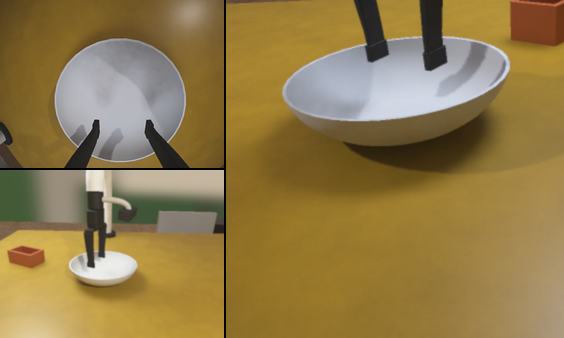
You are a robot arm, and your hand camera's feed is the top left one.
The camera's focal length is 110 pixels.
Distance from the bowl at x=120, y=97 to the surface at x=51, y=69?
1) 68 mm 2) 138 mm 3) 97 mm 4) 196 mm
2

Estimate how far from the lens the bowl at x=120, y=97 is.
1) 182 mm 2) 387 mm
1

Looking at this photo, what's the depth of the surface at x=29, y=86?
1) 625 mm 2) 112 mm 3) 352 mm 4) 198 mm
4

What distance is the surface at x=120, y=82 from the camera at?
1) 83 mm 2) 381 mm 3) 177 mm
3

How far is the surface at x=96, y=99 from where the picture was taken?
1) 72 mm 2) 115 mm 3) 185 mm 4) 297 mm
3

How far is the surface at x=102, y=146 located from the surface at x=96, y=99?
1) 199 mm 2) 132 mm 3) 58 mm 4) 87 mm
4

